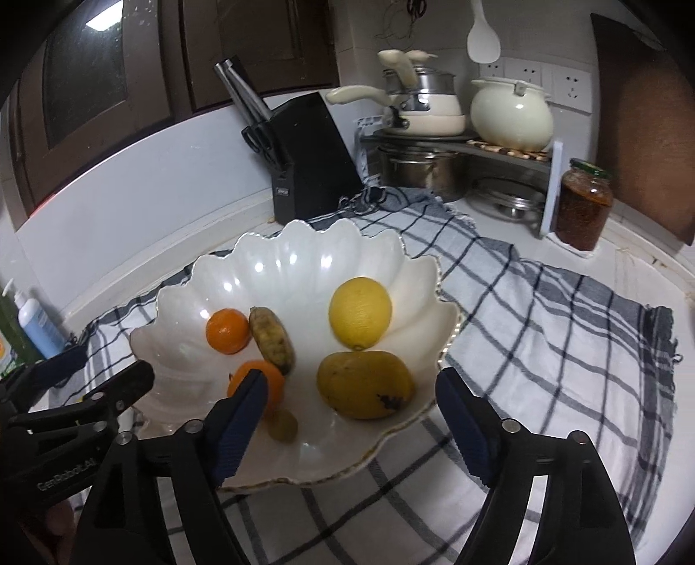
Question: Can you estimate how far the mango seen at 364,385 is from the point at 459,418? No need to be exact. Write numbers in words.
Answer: eight centimetres

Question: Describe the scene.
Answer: A bowl of fruit sits on a checked cloth on a kitchen counter, with dark gripper fingers in the foreground. Behind it are a black knife block, a small rack with pots, and a jar with a green lid. Dark wooden cabinet doors and wall sockets are also visible.

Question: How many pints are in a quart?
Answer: 2 pints

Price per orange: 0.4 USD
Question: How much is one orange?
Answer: One orange costs 0.4 USD.

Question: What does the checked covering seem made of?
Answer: Woven fabric

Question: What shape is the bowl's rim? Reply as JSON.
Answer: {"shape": "scalloped"}

